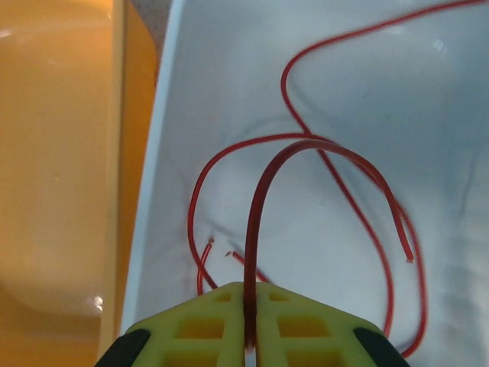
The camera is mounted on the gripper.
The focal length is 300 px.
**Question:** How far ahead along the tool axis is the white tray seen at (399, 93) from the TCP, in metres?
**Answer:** 0.112 metres.

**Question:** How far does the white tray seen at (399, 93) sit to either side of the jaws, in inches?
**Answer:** Right 3.5 inches.

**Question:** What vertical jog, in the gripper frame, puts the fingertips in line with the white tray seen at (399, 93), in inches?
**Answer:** Up 1.7 inches.

